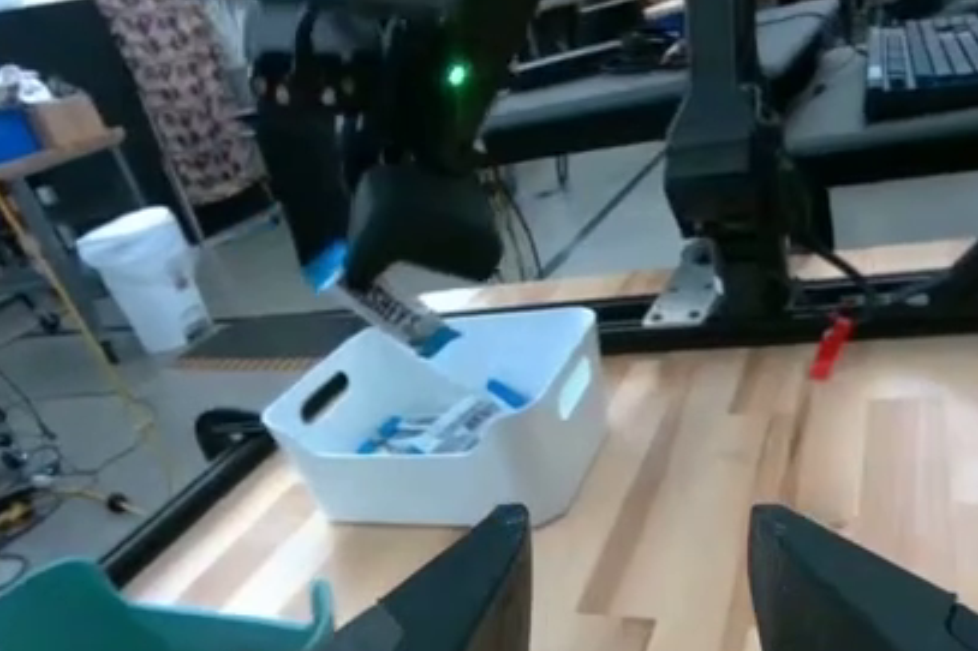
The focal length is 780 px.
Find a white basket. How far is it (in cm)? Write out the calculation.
Position in the image: (529, 349)
Edges: (276, 439), (604, 410)
Size in the image = √((604 - 276)² + (439 - 410)²) = 329 px
Real size ≈ 20.5 cm
Distance = focal length · real size / size in the image = 780 · 20.5 / 329 = 48.6 cm
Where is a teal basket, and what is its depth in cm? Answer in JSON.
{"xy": [61, 637], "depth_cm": 38.8}
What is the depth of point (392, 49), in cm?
32.6
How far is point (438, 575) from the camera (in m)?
0.081
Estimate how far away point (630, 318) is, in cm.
67.2
